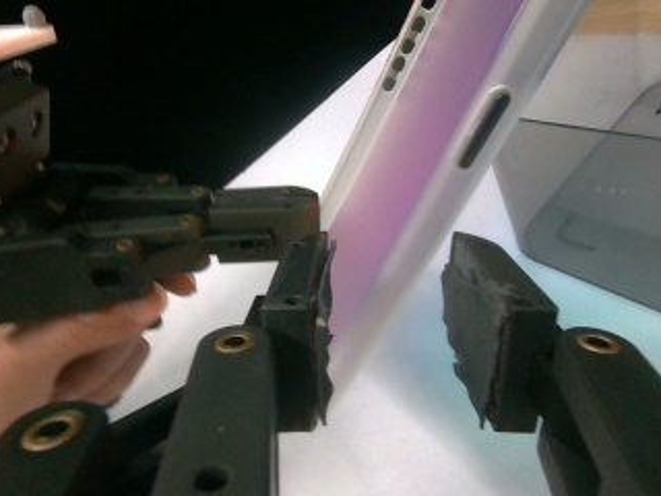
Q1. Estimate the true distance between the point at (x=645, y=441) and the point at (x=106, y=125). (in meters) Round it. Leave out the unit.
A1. 0.63

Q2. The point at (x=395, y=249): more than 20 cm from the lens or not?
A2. no

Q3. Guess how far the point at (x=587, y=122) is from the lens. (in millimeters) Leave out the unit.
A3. 259

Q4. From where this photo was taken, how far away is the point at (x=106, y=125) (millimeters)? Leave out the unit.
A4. 569

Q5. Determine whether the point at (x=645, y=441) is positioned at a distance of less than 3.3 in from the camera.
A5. yes

